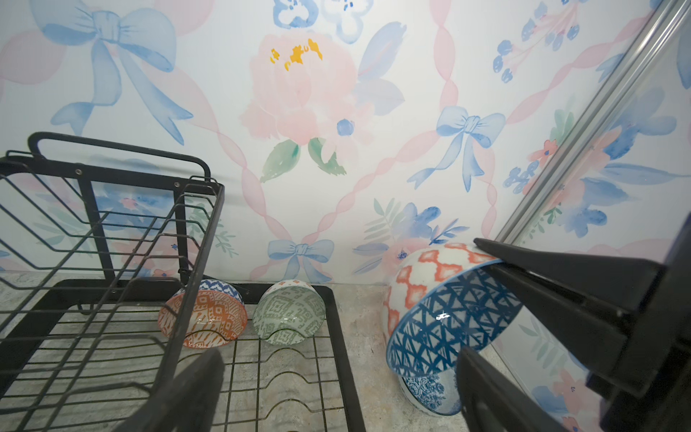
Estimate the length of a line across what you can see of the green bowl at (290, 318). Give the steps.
Actual size ≈ 11.8 cm
Opposite edges: (254, 327), (322, 298)
Size in pixels = sqrt((322 - 254)^2 + (327 - 298)^2) = 74 px
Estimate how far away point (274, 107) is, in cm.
37.7
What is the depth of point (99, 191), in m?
0.383
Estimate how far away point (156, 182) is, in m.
0.293
